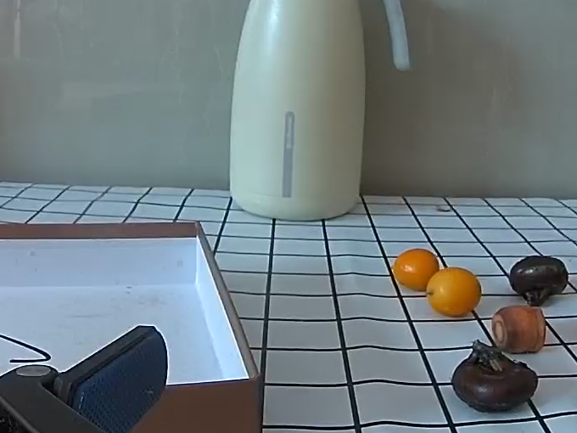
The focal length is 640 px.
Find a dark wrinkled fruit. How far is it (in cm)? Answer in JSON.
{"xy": [540, 277], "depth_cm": 44.4}
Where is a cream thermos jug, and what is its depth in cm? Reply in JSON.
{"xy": [299, 59], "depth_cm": 57.4}
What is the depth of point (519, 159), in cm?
75.6
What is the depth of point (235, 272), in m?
0.473
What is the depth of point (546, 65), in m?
0.737
